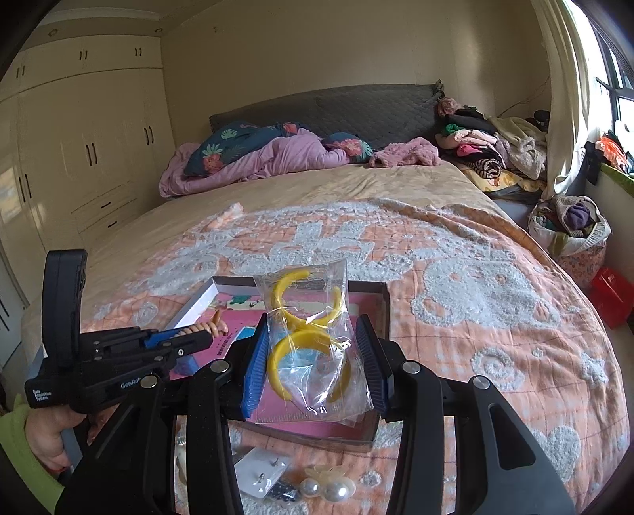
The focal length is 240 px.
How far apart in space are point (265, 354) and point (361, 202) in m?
0.711

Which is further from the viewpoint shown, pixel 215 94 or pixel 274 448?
pixel 215 94

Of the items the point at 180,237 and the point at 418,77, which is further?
the point at 418,77

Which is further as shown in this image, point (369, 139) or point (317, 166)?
point (369, 139)

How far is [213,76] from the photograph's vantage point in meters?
1.870

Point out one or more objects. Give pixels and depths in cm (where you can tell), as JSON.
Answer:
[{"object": "purple blanket", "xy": [253, 158], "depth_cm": 141.3}, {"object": "white earring card", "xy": [259, 473]}]

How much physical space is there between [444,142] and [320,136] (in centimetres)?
99.2

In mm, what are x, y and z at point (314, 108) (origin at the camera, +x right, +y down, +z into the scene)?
(-1, -1267, 1757)

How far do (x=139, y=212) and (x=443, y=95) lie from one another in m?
3.060

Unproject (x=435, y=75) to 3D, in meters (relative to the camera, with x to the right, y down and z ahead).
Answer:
(1.040, -1.601, 1.452)

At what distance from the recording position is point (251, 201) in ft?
3.310

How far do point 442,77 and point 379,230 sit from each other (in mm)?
1984

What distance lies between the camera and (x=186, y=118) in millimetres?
2169

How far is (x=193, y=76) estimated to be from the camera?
1889mm

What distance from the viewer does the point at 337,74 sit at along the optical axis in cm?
168.7

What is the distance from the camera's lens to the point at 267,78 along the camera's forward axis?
182.1 cm

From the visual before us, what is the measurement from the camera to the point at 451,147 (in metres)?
1.304

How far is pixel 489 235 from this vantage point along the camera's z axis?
47.1 centimetres
